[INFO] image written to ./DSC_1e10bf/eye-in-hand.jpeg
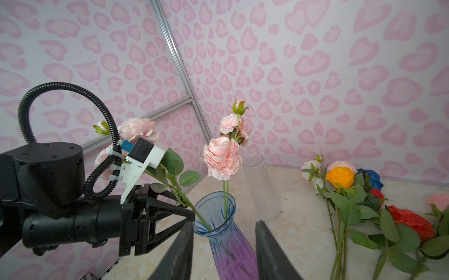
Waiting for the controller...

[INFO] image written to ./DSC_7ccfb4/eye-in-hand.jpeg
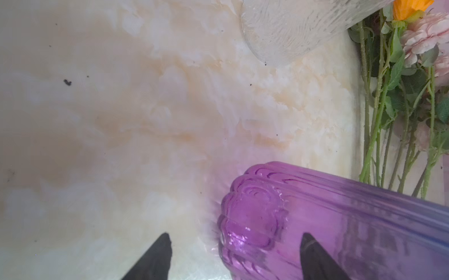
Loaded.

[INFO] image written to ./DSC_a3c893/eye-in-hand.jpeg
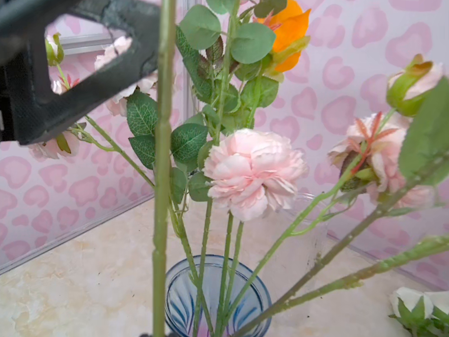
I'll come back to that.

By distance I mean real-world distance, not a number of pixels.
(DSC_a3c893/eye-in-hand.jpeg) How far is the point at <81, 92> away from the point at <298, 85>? 24.8 in
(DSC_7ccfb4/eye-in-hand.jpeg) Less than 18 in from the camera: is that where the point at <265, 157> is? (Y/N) Y
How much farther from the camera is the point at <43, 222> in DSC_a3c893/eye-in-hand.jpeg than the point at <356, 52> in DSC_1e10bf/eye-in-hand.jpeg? 6.9 in
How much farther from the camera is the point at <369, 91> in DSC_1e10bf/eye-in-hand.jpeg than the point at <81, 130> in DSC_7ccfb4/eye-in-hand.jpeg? 12.3 in
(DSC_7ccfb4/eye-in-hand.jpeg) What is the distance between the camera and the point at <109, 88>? 5.6 in
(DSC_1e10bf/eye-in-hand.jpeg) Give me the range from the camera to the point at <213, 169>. 10.4 in
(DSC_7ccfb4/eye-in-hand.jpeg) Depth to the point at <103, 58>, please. 5.5 in
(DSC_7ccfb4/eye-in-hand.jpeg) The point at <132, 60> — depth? 5.9 in
